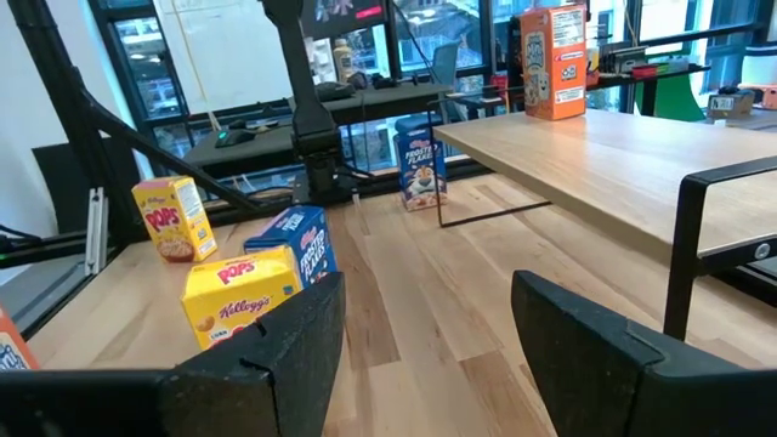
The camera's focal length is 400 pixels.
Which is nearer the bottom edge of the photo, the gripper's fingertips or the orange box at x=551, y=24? the gripper's fingertips
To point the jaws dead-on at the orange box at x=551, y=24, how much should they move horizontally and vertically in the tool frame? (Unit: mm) right: 155 and up: 103
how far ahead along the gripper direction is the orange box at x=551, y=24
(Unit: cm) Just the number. 37.2
